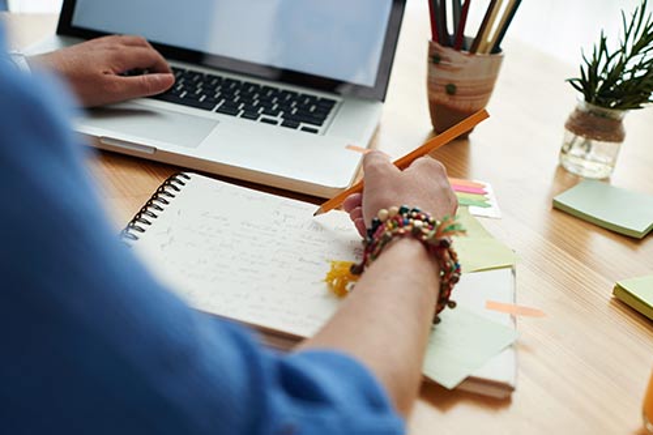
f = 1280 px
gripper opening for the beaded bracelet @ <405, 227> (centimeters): 8.9
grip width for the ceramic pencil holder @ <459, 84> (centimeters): 8.6
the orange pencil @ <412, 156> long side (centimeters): 16.8
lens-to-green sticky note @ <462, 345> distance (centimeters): 92.9
